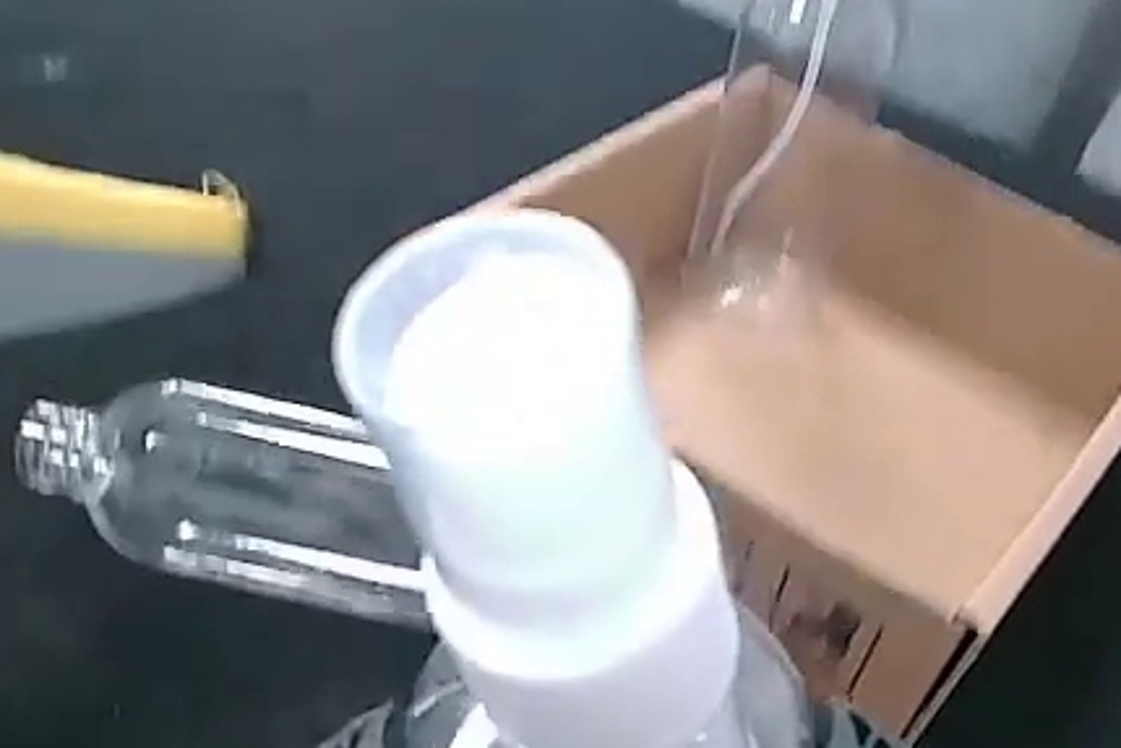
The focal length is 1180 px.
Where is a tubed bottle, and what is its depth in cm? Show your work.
Pixel: (814, 48)
Edge pixels: (725, 94), (857, 125)
Span in the image = sqrt((857 - 725)^2 + (125 - 94)^2) = 136 px
Actual span: about 3.9 cm
Distance = focal length * actual span / span in the image = 1180 * 3.9 / 136 = 33.8 cm
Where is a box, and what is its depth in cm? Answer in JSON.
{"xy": [900, 457], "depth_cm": 32.5}
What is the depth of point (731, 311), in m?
0.352
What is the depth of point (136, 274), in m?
0.167
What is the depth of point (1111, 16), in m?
0.634
